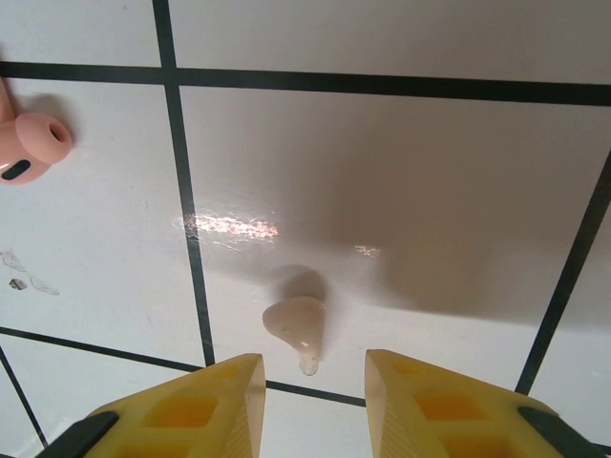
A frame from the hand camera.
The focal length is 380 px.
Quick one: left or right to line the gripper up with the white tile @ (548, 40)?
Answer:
right
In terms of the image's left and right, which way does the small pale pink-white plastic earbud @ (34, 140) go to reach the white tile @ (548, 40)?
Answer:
right
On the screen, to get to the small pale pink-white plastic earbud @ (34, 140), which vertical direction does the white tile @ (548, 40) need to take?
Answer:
down
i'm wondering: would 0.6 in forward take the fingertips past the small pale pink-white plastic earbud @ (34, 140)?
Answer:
no
